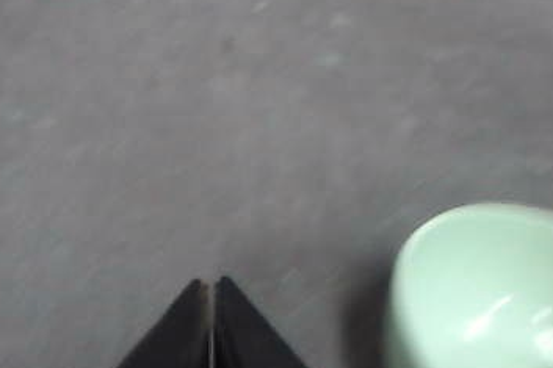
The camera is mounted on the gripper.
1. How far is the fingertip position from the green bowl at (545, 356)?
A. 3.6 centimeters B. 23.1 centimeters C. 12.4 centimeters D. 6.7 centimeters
B.
